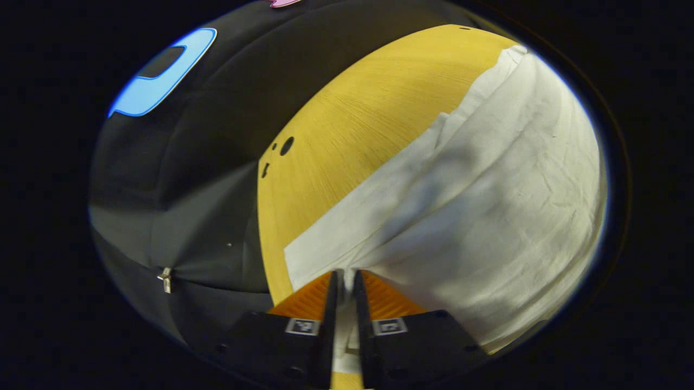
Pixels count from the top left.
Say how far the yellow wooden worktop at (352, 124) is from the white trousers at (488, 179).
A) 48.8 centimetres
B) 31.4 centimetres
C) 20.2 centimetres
C)
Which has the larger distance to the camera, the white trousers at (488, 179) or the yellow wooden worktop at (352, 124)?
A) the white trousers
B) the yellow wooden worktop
B)
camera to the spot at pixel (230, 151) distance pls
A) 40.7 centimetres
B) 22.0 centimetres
A)
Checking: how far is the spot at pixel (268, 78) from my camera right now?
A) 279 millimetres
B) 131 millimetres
A)
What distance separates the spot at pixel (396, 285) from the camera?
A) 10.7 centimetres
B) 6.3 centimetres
A)
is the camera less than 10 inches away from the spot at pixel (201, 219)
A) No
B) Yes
A)
